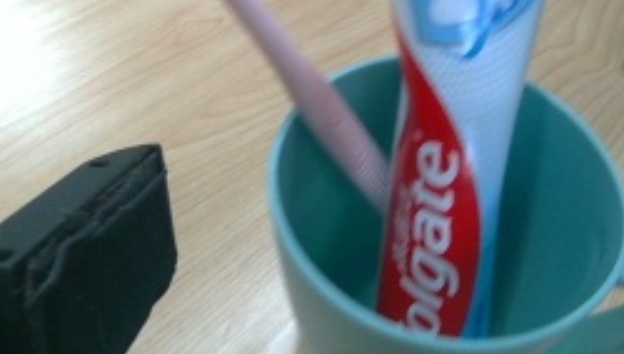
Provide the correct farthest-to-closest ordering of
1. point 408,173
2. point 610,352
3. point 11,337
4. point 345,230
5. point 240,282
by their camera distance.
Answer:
1. point 240,282
2. point 345,230
3. point 610,352
4. point 408,173
5. point 11,337

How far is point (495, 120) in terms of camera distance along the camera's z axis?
0.395 feet

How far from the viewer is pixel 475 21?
112 millimetres

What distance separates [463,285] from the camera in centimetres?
13.5

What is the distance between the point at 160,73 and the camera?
29.1 centimetres

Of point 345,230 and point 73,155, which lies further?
point 73,155

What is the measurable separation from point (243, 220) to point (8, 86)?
14.1 centimetres

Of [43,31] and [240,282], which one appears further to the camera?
[43,31]

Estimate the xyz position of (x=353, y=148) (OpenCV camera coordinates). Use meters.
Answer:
(0.011, -0.008, 0.146)

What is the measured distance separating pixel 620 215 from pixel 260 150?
17.2 centimetres

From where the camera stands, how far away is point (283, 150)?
5.34 inches

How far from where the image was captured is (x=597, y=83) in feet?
0.963

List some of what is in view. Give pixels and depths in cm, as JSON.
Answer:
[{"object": "tube", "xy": [433, 203], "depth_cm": 12.9}, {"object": "mug", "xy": [440, 345], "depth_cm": 10.6}]

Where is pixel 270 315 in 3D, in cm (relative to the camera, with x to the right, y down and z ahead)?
(-1.5, 5.4, 21.4)

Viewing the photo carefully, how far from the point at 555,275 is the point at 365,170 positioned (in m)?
0.062

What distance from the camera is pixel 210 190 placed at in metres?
0.249

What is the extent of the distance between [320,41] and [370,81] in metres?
0.161

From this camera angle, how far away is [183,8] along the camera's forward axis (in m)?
0.323
